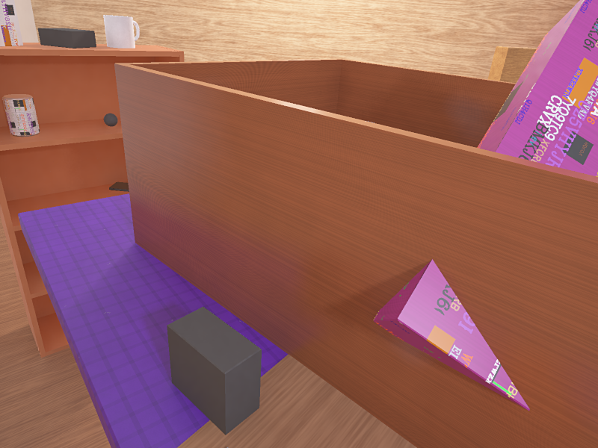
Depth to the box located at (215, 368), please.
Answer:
0.285 metres.
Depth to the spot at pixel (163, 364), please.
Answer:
0.364 metres.
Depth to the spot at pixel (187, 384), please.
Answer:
0.325 metres.
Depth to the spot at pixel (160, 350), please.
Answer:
0.378 metres.
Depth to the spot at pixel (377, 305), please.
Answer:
0.295 metres.
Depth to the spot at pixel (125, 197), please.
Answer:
0.675 metres.
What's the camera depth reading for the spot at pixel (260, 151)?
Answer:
Its depth is about 0.332 metres.
